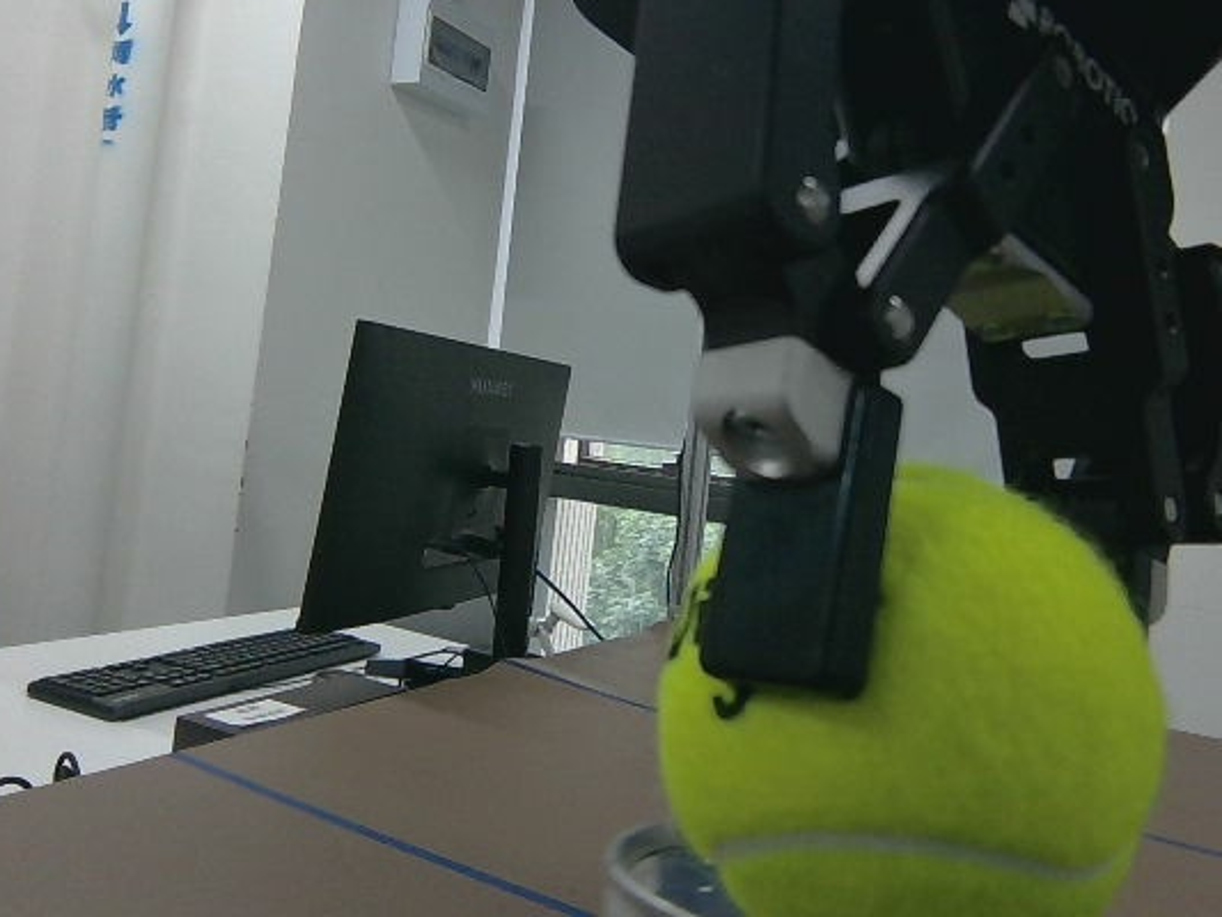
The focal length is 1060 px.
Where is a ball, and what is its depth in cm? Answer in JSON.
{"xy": [984, 785], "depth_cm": 11.8}
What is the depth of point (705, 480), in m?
1.48
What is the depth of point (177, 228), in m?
2.51
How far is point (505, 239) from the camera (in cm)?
315.9
